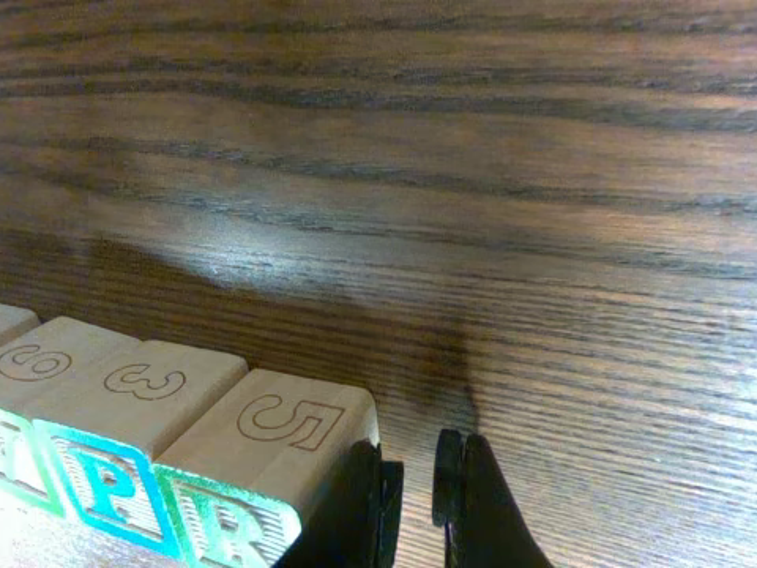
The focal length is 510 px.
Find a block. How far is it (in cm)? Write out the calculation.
Pixel: (115, 412)
Endpoints: (87, 522), (154, 342)
Size in pixels = √((154 - 87)² + (522 - 342)²) = 192 px
True size ≈ 3.9 cm
Depth = focal length × true size / size in pixels = 510 × 3.9 / 192 = 10.4 cm
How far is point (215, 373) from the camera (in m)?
0.108
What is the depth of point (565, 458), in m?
0.092
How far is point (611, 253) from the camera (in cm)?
7.4
